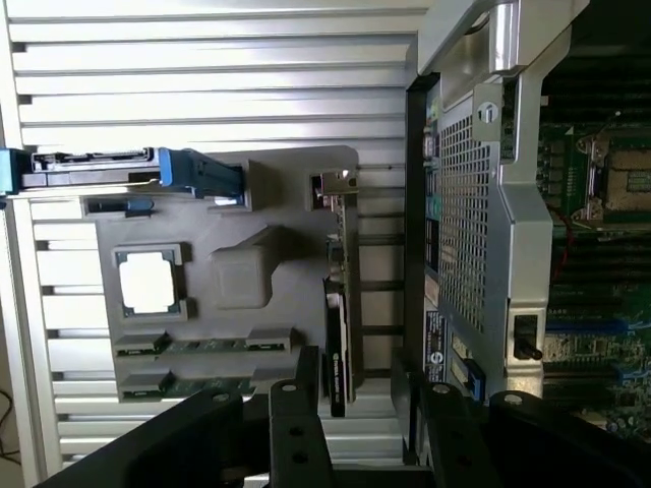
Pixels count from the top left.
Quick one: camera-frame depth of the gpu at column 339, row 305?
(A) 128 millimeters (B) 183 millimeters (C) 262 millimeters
(C)
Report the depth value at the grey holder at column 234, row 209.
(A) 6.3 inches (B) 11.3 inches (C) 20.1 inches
(B)
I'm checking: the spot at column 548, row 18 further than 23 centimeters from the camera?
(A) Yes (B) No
(B)
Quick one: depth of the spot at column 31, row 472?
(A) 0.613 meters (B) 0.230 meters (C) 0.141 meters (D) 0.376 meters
(D)
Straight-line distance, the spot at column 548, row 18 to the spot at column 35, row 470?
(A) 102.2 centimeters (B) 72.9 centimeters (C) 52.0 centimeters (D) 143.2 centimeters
(C)
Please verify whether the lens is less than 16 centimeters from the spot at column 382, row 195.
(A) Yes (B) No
(B)
